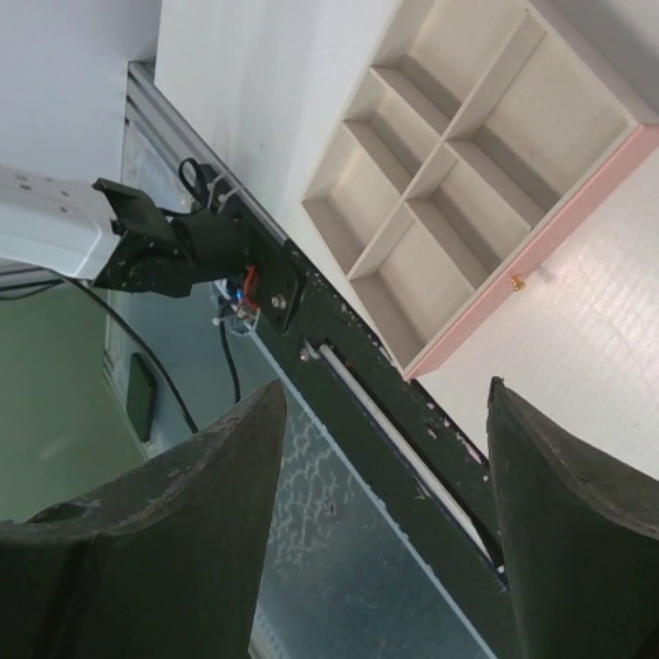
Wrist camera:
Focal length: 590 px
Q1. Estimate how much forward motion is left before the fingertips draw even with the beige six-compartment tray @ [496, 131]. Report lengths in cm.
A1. 22.2cm

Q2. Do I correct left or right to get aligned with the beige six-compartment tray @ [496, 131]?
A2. right

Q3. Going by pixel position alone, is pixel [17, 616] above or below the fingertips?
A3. below

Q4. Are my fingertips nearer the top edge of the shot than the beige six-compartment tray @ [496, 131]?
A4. no

